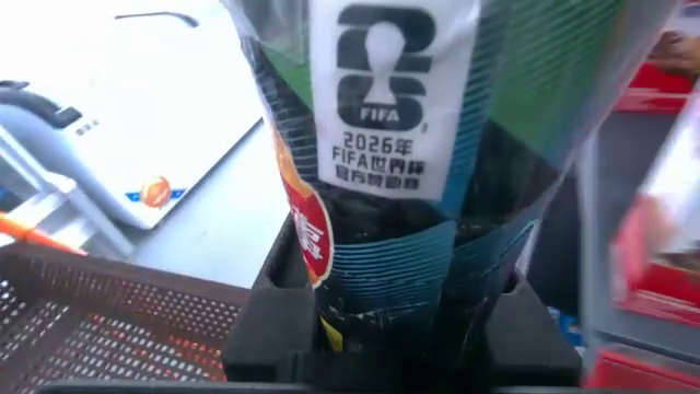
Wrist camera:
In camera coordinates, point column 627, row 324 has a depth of 20 centimetres.
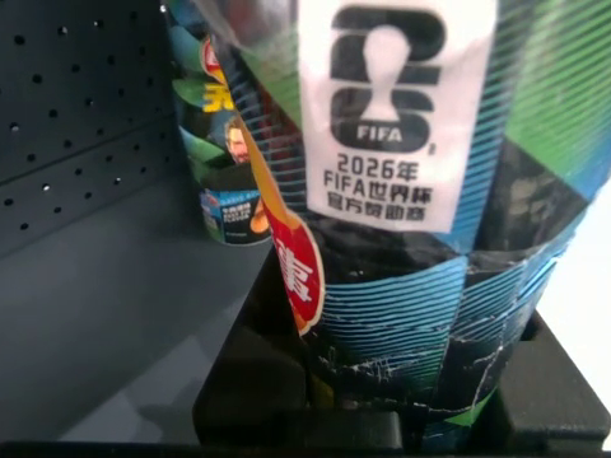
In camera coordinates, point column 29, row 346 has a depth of 27 centimetres.
